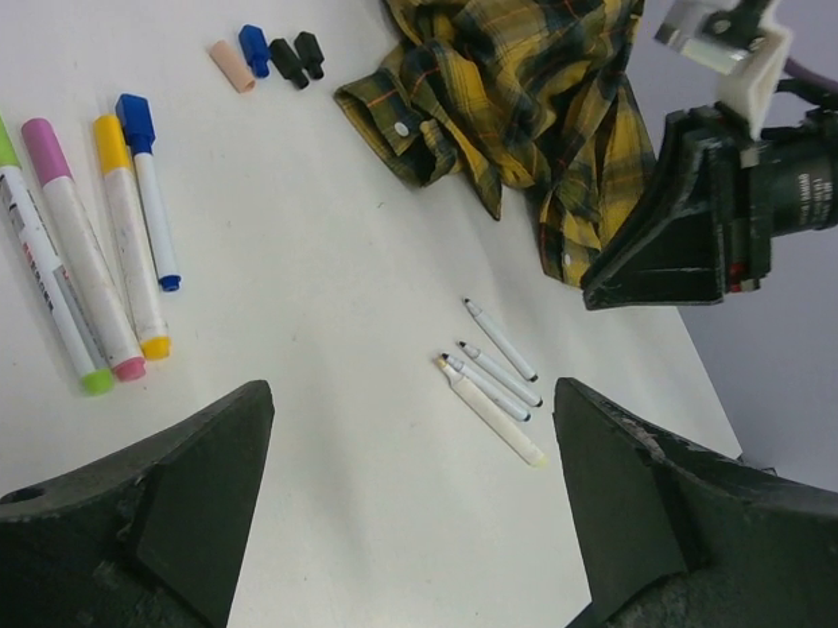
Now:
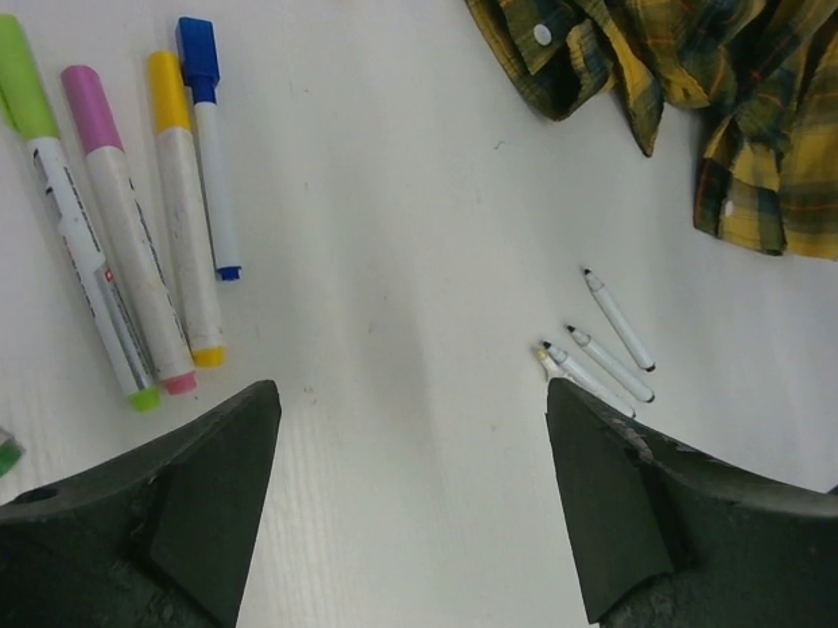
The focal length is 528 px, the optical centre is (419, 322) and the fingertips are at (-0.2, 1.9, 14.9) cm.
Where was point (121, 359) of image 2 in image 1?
[78, 343]
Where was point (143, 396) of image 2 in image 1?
[97, 378]
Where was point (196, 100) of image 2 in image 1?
[135, 152]
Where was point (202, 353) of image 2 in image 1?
[151, 344]
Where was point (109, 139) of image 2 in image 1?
[65, 172]
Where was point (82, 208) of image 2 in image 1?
[42, 221]
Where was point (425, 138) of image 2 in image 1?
[321, 196]
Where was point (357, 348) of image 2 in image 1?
[284, 353]
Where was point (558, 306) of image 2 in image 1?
[448, 326]
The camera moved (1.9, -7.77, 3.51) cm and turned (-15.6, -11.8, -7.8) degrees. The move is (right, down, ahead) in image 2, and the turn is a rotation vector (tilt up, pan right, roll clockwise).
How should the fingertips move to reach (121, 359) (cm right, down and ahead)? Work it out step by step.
Match in image 1: (78, 343)
Lens distortion: small
Corrected for the turn = (78, 343) rotated by (15.6, 11.8, 7.8) degrees = (217, 165)
Parallax in y = 165 - 359 = -194 px
Pixels from centre = 165 - 322 = -157 px
Depth = (focal length · move down - pixels from centre · move ahead) / parallax = (528 · (-7.77) - (-157) · 3.51) / (-194) = (-4102.56 - (-551.07)) / (-194) = -3551.49 / (-194) = 18.3 cm
Right of the camera = (x - centre x) · depth / focal length = (121 - 419) · 18.3 / 528 = -10.3 cm
Down from the camera = (y - centre y) · depth / focal length = (359 - 322) · 18.3 / 528 = 1.3 cm
From the fingertips = (right, down, depth) - fingertips = (-10.3, 1.3, 18.3) - (-0.2, 1.9, 14.9) = (-10.1, -0.6, 3.4) cm
Between the fingers? no
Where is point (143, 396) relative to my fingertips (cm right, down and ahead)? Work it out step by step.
Match in image 1: (97, 378)
Lens distortion: small
Corrected for the turn = (97, 378) rotated by (15.6, 11.8, 7.8) degrees = (232, 201)
Parallax in y = 201 - 396 = -195 px
Pixels from centre = 201 - 322 = -121 px
Depth = (focal length · move down - pixels from centre · move ahead) / parallax = (528 · (-7.77) - (-121) · 3.51) / (-195) = (-4102.56 - (-424.71)) / (-195) = -3677.85 / (-195) = 18.9 cm
Right of the camera = (x - centre x) · depth / focal length = (143 - 419) · 18.9 / 528 = -9.9 cm
Down from the camera = (y - centre y) · depth / focal length = (396 - 322) · 18.9 / 528 = 2.6 cm
From the fingertips = (right, down, depth) - fingertips = (-9.9, 2.6, 18.9) - (-0.2, 1.9, 14.9) = (-9.7, 0.7, 4.0) cm
Between the fingers? no
